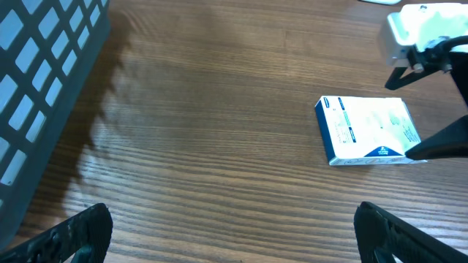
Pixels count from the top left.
In order to align with the white box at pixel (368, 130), should the arm translate left or right?
Right
Along the gripper's forward direction, how far do the fingertips have left to the white box?
16.8 centimetres
